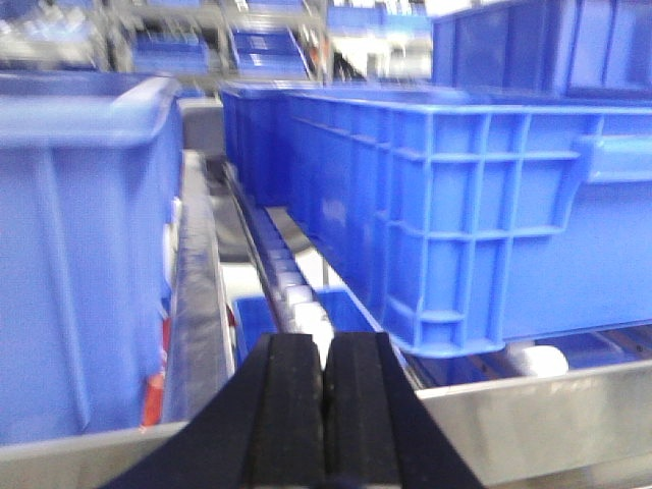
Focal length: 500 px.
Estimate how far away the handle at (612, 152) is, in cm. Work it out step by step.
Physical size ≈ 2.8 cm
Endpoints: (612, 135), (613, 182)
Apparent size = √((613 - 612)² + (182 - 135)²) = 47 px
Depth = focal length × physical size / apparent size = 500 × 2.8 / 47 = 29.8 cm
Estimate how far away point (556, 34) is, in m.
0.785
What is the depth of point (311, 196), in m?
0.563
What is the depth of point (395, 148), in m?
0.328
